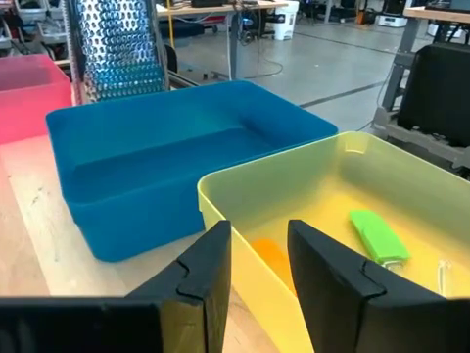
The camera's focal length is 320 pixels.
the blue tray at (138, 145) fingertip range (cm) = 31
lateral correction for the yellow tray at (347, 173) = right
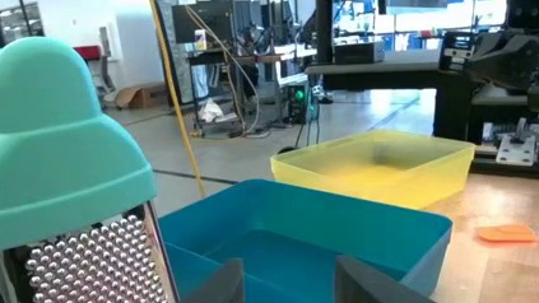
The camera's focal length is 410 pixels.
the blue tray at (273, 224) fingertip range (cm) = 42
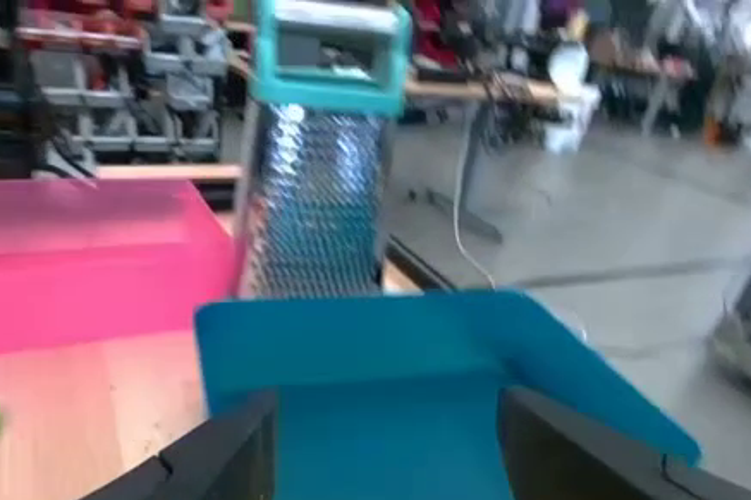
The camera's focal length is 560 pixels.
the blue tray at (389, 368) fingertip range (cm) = 31
